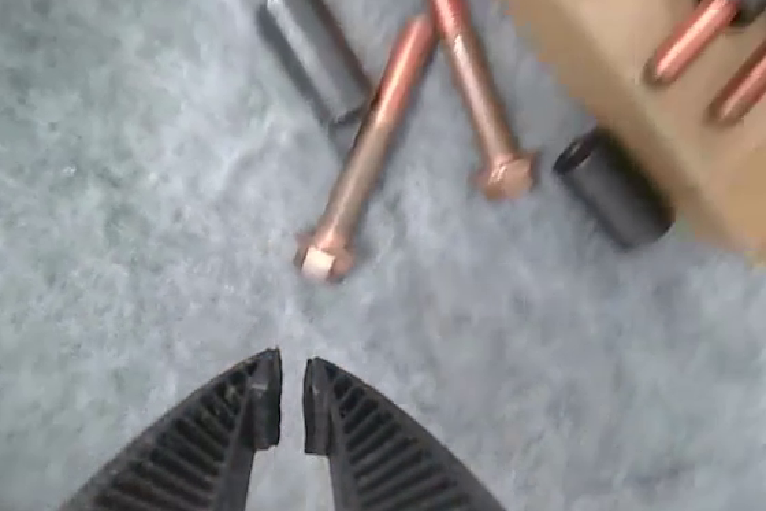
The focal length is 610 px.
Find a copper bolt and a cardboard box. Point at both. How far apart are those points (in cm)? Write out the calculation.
Copper bolt: at (323, 258), depth ≈ 17.5 cm
Cardboard box: at (621, 11), depth ≈ 17.8 cm
Difference in the image plane ≈ 11.1 cm
Depth difference = 17.8 - 17.5 = 0.3 cm
Straight-line distance = √(difference in the image plane² + depth difference²) = √(11.1² + 0.3²) = 11.1 cm
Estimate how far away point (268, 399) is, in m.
0.114
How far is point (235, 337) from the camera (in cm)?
18.6
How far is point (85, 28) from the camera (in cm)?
16.5
